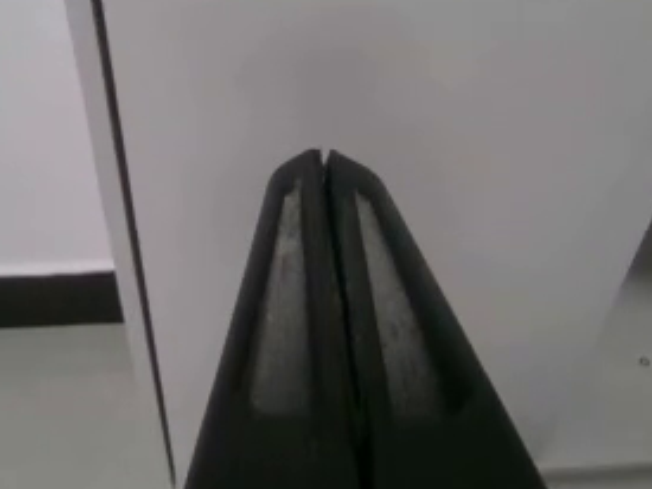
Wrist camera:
(1) Pixel (174, 17): less than 5.7 inches from camera?
Solution: No.
(2) which one closer to camera, pixel (8, 51) or pixel (570, 155)?
Solution: pixel (570, 155)
(3) Pixel (22, 145) or pixel (579, 162): which one is nearer the camera?
Solution: pixel (579, 162)
